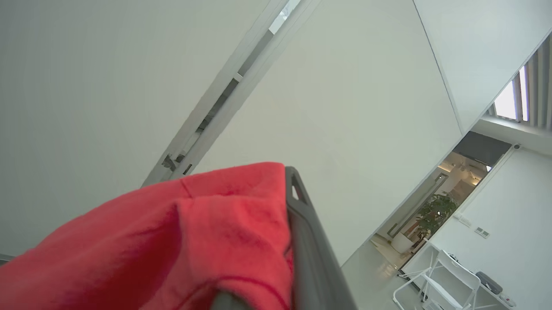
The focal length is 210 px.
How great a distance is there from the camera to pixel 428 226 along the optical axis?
3.814 metres

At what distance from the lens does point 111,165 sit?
492 mm

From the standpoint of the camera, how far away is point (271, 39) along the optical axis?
1.612ft

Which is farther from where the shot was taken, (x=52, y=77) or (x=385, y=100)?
(x=385, y=100)

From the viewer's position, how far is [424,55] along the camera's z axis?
0.703 meters

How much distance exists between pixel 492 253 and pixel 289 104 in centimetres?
344.1

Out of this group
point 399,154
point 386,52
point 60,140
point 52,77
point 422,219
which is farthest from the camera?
point 422,219

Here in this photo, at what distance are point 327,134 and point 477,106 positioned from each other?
33.36 inches

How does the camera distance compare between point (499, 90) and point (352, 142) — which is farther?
point (499, 90)

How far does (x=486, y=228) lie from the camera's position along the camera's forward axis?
8.537ft

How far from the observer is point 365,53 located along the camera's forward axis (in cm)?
61.2

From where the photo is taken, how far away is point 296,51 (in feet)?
1.750

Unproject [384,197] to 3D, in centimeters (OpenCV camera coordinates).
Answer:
(50.9, 20.2, 98.3)

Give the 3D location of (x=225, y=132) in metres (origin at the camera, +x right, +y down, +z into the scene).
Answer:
(-0.133, -0.058, 0.563)

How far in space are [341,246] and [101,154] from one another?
1010mm

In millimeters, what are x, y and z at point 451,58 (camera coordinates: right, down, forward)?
(650, -356, 755)

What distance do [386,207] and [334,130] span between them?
0.590 meters

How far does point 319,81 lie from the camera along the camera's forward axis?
0.595m

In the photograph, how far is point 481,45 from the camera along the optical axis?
0.786m

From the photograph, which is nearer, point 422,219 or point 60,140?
point 60,140

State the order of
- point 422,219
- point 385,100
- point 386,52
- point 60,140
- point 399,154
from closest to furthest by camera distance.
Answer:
point 60,140 < point 386,52 < point 385,100 < point 399,154 < point 422,219

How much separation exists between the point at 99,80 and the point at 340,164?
71.5 centimetres

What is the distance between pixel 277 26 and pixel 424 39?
0.528 meters
